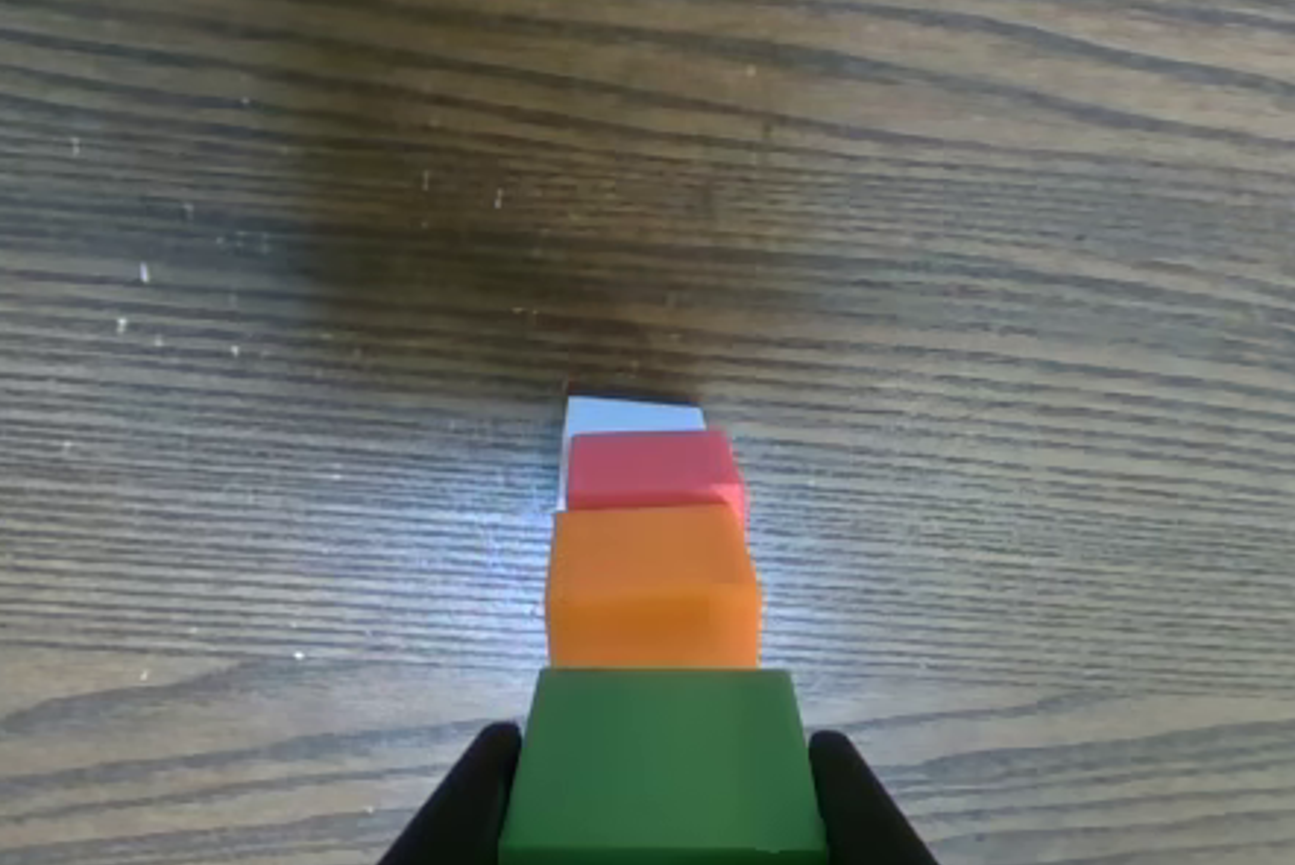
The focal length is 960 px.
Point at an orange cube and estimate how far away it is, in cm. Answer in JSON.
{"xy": [651, 584], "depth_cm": 11.9}
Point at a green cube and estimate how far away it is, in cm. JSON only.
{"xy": [666, 831], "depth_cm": 7.9}
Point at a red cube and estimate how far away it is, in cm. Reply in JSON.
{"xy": [666, 467], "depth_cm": 14.5}
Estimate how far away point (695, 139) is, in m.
0.17
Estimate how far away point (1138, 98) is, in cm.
17.1
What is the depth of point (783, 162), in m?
0.17
